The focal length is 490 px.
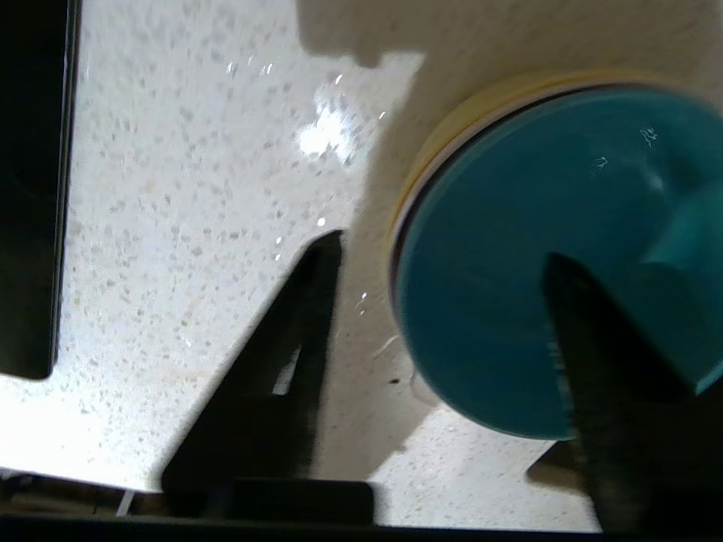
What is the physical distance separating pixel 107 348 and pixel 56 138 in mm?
112

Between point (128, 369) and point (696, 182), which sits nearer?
point (696, 182)

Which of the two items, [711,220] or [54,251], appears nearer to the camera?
[711,220]

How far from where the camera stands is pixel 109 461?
31.3cm

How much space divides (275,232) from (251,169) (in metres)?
0.029

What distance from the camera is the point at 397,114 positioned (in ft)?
0.605

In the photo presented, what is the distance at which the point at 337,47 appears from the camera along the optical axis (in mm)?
171

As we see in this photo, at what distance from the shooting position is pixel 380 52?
0.172 m

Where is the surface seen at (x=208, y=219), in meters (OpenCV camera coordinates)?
(-0.063, -0.022, 0.210)

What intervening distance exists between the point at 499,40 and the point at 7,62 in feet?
0.542

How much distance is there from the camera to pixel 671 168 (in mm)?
151

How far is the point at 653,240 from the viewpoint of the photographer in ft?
0.537

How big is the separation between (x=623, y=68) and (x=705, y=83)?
0.034 m

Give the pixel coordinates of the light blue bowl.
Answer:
(593,249)

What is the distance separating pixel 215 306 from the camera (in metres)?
0.238

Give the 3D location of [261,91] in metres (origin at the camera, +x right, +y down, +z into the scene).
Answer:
(-0.035, -0.064, 0.179)

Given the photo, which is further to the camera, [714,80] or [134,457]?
[134,457]

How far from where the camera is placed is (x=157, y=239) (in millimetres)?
216
